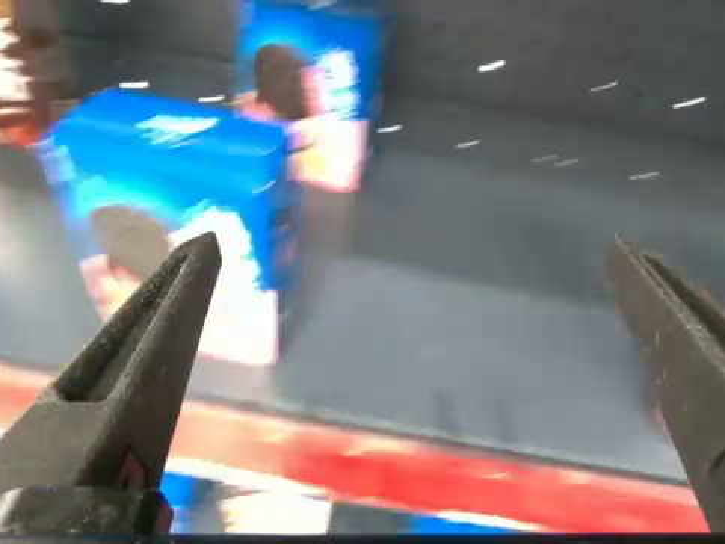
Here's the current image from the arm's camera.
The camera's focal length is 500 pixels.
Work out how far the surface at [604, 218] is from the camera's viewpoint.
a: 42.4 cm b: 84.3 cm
a: 42.4 cm
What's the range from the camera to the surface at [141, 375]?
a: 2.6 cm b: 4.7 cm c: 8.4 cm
c: 8.4 cm
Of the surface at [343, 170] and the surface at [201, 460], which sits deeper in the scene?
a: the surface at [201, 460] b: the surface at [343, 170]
b: the surface at [343, 170]
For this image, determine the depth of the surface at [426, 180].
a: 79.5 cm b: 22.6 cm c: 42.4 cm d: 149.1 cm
c: 42.4 cm
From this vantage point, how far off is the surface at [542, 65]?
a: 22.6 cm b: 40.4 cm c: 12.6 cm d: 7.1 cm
b: 40.4 cm
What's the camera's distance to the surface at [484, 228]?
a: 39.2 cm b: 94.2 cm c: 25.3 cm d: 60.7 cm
a: 39.2 cm
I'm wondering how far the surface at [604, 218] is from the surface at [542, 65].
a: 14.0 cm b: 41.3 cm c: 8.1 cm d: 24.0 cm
a: 14.0 cm
